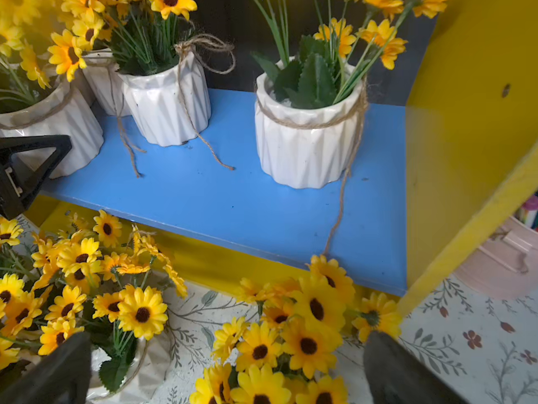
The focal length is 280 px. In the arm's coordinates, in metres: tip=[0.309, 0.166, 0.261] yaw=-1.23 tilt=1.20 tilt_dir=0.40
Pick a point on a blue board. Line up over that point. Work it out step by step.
Blue board: pixel (192, 198)
Where the gripper would land: (257, 401)
Error right in the image ≈ -0.060 m
Error up in the image ≈ 0.158 m
Image right, in the arm's axes = (cos(yaw), sin(yaw)) = (cos(-1.23), sin(-1.23)) = (0.334, -0.942)
Image up, in the arm's axes = (-sin(yaw), cos(yaw)) = (0.942, 0.334)
Move = error right × image right + error up × image up = -0.060 × (0.334, -0.942) + 0.158 × (0.942, 0.334) = (0.129, 0.109) m
Goal = tip + move = (0.309, 0.166) + (0.129, 0.109) = (0.438, 0.275) m
Distance to move = √(0.129² + 0.109²) = 0.169 m
Already lined up (within 0.02 m)? 0.169 ≥ 0.02, so no
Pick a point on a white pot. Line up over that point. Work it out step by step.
White pot: pixel (150, 92)
Where the gripper would land: (257, 401)
Error right in the image ≈ -0.092 m
Error up in the image ≈ 0.230 m
Image right, in the arm's axes = (cos(yaw), sin(yaw)) = (cos(-1.23), sin(-1.23)) = (0.334, -0.942)
Image up, in the arm's axes = (-sin(yaw), cos(yaw)) = (0.942, 0.334)
Move = error right × image right + error up × image up = -0.092 × (0.334, -0.942) + 0.230 × (0.942, 0.334) = (0.186, 0.163) m
Goal = tip + move = (0.309, 0.166) + (0.186, 0.163) = (0.495, 0.329) m
Distance to move = √(0.186² + 0.163²) = 0.247 m
Already lined up (within 0.02 m)? 0.247 ≥ 0.02, so no
